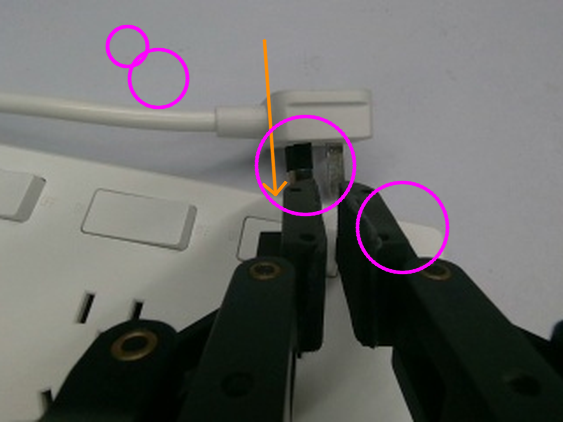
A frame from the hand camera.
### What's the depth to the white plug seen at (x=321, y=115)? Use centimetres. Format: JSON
{"value_cm": 12.1}

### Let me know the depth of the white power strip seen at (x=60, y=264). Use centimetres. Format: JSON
{"value_cm": 10.4}

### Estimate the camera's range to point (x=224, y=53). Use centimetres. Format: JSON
{"value_cm": 16.9}

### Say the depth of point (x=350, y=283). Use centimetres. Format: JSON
{"value_cm": 8.5}

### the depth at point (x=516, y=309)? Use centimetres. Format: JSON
{"value_cm": 13.6}

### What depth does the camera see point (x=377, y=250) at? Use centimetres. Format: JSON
{"value_cm": 7.5}

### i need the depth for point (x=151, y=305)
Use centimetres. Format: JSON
{"value_cm": 10.2}

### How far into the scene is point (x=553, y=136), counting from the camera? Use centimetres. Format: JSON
{"value_cm": 17.0}

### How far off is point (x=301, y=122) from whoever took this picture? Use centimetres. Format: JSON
{"value_cm": 12.0}

